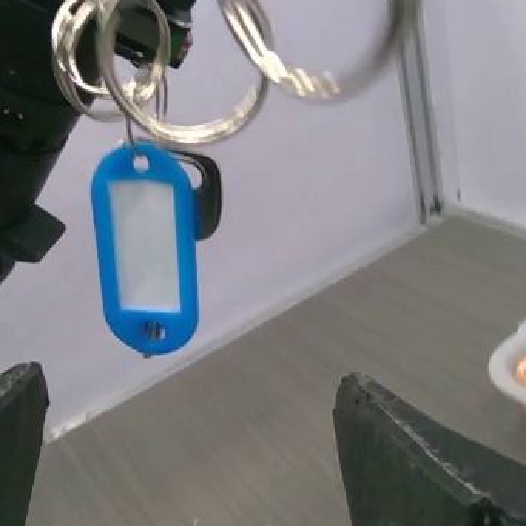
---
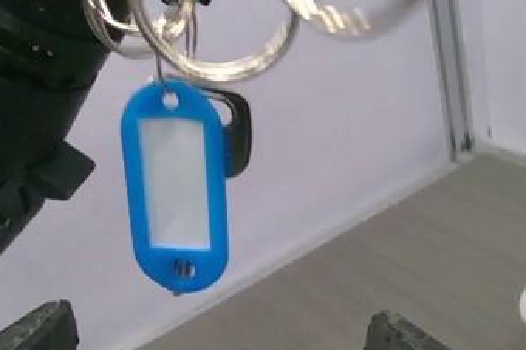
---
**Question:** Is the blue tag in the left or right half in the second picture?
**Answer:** left

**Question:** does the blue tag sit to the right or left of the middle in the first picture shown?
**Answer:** left

